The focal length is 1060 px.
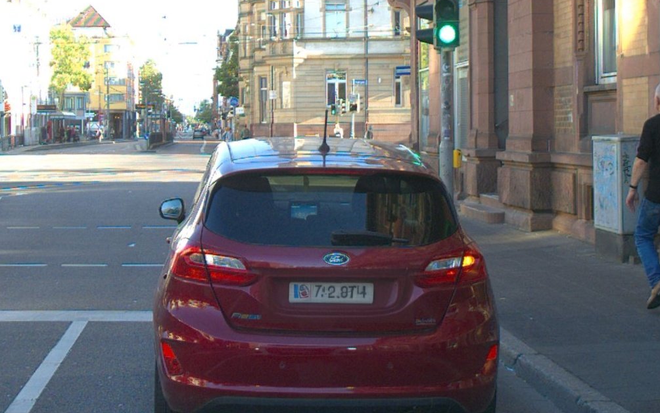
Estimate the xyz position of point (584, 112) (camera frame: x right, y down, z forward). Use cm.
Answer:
(323, -114, 1359)

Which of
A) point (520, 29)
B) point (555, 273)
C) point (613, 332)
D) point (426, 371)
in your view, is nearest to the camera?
point (426, 371)

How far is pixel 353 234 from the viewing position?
4.69 metres

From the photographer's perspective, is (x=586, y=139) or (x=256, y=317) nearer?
(x=256, y=317)

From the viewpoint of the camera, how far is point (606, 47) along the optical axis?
44.2 ft

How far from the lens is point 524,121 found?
49.0 feet

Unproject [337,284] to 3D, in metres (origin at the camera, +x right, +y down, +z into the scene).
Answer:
(0.03, 0.32, 4.66)

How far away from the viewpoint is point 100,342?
7.65 meters

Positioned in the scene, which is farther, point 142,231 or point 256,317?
point 142,231

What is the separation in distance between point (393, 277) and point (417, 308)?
0.16 m

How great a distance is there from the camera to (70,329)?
829cm

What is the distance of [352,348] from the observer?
4661 millimetres

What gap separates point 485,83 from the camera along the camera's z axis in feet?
56.7

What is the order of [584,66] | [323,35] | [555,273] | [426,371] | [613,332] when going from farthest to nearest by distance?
[323,35]
[584,66]
[555,273]
[613,332]
[426,371]

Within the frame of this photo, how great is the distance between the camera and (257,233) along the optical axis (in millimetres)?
4670

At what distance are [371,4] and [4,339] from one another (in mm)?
55649

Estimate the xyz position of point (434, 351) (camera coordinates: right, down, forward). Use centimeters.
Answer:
(45, 60, 468)

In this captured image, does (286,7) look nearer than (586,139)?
No

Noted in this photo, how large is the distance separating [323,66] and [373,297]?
5823 centimetres

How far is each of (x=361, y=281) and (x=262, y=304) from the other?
0.45 m

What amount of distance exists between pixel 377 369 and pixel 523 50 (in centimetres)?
1086

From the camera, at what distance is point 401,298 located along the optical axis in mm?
4696

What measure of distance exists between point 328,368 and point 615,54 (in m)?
9.85
